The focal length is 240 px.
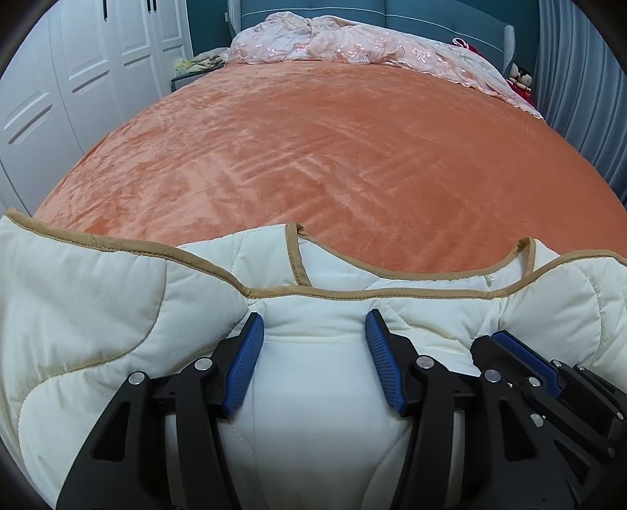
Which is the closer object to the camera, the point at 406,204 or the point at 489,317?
the point at 489,317

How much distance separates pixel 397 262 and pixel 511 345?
0.291 feet

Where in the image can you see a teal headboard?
(431, 19)

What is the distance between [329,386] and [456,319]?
0.080 meters

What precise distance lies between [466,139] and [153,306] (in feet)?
1.331

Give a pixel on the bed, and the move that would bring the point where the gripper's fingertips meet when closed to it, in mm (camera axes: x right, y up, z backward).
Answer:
[313,156], offset (0, 132, -97)

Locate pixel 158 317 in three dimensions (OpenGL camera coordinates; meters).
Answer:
(-0.061, -0.025, -0.078)

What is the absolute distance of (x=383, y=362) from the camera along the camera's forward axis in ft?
0.278

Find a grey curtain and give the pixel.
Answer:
(579,79)

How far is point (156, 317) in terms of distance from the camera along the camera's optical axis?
3.07 inches

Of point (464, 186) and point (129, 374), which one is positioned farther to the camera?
point (464, 186)

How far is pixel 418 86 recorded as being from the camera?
0.524 meters

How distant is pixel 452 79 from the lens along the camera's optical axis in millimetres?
788

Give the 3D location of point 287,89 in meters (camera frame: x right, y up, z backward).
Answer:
(-0.056, 0.348, -0.424)

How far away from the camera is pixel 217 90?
484 millimetres

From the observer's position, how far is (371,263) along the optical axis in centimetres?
14.6

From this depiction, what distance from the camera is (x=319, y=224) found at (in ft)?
0.550

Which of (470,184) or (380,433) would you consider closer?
(380,433)

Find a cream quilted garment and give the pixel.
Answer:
(98, 314)

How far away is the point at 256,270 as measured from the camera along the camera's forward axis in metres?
0.133

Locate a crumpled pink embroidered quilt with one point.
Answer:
(352, 42)

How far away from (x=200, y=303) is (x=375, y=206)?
14.0 centimetres
